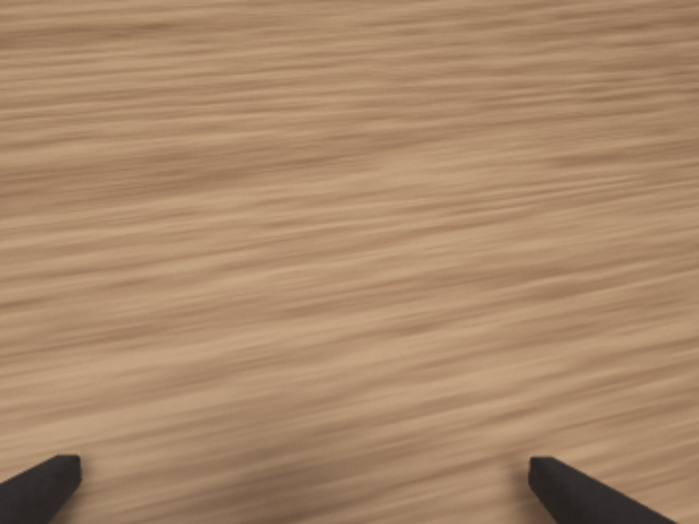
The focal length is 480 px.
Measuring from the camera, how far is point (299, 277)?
13.5cm

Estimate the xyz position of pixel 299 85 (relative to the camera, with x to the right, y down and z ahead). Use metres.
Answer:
(-0.019, -0.065, 0.180)

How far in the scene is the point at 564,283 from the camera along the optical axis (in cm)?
14.6

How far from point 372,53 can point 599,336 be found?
13.3cm

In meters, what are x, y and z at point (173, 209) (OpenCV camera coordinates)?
(-0.053, -0.016, 0.142)

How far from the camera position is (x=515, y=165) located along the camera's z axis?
0.562 feet

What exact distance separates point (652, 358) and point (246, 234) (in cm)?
11.7

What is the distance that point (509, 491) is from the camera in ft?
0.365

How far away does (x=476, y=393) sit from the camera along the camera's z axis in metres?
0.123

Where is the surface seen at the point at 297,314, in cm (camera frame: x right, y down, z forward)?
(-1.4, 1.4, 12.8)

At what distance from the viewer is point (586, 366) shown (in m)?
0.132

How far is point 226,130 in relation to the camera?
163 millimetres

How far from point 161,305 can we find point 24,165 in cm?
6.8

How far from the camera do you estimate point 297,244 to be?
0.462ft

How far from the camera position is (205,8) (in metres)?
0.199
